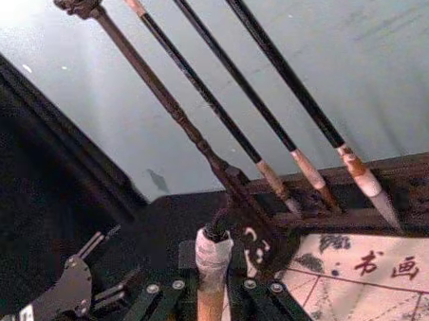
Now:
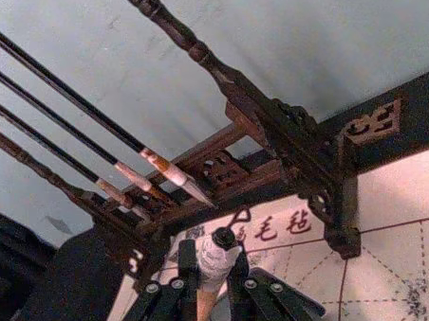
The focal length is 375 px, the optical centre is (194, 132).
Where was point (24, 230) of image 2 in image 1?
[122, 176]
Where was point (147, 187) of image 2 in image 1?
[319, 185]
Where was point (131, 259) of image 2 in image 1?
[258, 249]
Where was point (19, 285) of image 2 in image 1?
[108, 225]
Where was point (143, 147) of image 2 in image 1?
[343, 143]
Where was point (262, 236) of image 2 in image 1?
out of view
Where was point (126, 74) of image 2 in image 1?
[303, 49]
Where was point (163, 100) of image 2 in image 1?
[335, 87]
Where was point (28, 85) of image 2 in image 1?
[184, 39]
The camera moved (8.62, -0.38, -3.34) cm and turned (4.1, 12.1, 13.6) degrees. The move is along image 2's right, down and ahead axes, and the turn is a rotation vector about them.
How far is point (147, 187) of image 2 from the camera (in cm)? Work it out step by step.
Match in image 1: (319, 185)
Lens distortion: small
With the camera's turn undone = (319, 185) rotated by (-4.1, -12.1, -13.6) degrees = (249, 189)
Parallax in x = 249 − 147 = 102 px
Pixels from centre = 249 − 194 = 55 px
Depth = (focal length × move right − pixels from centre × move ahead) ÷ parallax = (375 × 8.62 − 55 × (-3.34)) ÷ 102 = (3232.5 − (-183.7)) ÷ 102 = 3416.2 ÷ 102 = 33.5 cm
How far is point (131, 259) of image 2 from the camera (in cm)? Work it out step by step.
Match in image 1: (258, 249)
Lens distortion: small
With the camera's turn undone = (258, 249) rotated by (-4.1, -12.1, -13.6) degrees = (208, 267)
Parallax in x = 208 − 131 = 77 px
Pixels from centre = 208 − 194 = 14 px
Depth = (focal length × move right − pixels from centre × move ahead) ÷ parallax = (375 × 8.62 − 14 × (-3.34)) ÷ 77 = (3232.5 − (-46.76)) ÷ 77 = 3279.26 ÷ 77 = 42.6 cm
